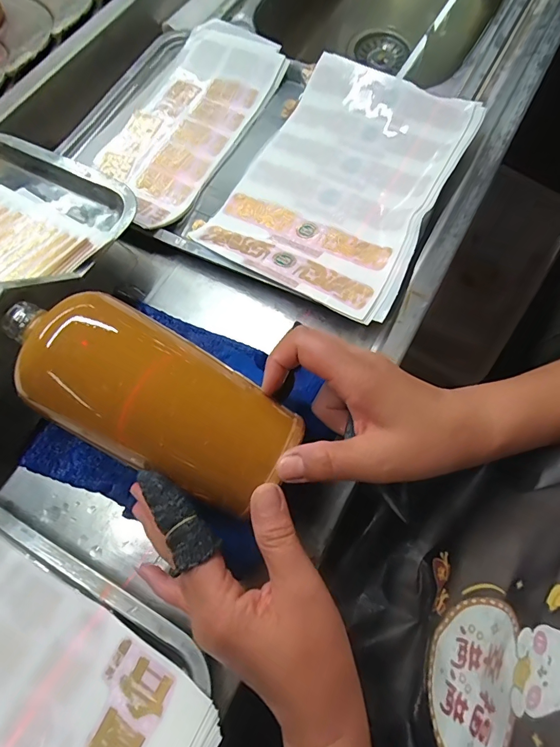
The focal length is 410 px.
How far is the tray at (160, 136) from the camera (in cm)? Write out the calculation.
Opposite edges: (264, 38), (120, 184)
True size ≈ 23.3 cm
Size in the image = √((264 - 120)² + (184 - 38)²) = 205 px
Depth = focal length · true size / size in the image = 410 · 23.3 / 205 = 46.6 cm
